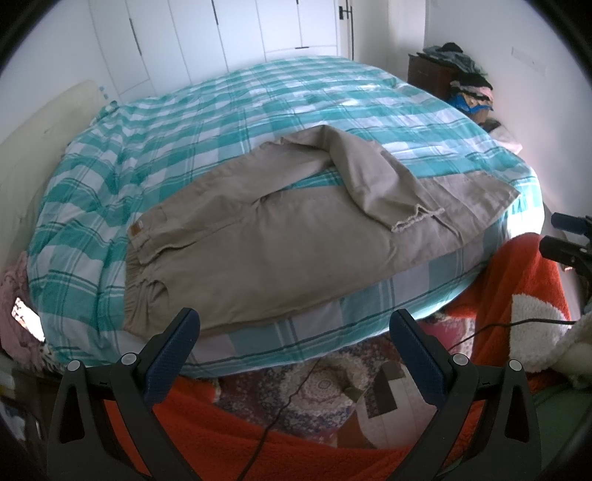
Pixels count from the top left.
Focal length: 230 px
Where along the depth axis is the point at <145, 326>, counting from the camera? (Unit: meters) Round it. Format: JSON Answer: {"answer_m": 0.30}
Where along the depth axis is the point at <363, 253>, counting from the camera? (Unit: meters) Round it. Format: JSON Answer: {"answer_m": 0.34}
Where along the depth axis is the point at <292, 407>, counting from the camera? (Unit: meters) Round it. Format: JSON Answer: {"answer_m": 0.60}
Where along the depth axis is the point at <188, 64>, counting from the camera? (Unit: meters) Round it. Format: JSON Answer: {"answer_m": 1.51}
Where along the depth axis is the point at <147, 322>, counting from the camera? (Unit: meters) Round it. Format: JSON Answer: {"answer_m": 0.30}
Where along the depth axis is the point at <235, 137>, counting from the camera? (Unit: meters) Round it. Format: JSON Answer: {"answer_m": 0.65}
